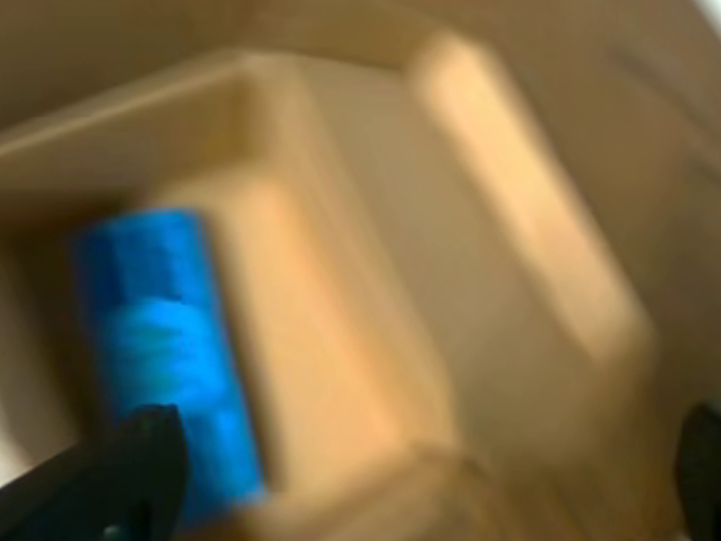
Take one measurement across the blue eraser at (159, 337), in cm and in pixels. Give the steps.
Actual size ~ 14.6 cm
Edge pixels: (131, 216), (203, 518)
Size in the image = sqrt((203 - 131)**2 + (518 - 216)**2) = 310 px
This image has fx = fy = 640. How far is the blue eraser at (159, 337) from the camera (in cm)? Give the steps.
Distance from the camera = focal length * actual size / size in the image = 640 * 14.6 / 310 = 30.1 cm
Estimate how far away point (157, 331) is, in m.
0.29
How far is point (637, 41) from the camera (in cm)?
45.0
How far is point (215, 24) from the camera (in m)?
0.38
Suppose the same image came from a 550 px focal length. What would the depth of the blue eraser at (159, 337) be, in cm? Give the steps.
Distance from the camera = focal length * actual size / size in the image = 550 * 14.6 / 310 = 25.9 cm
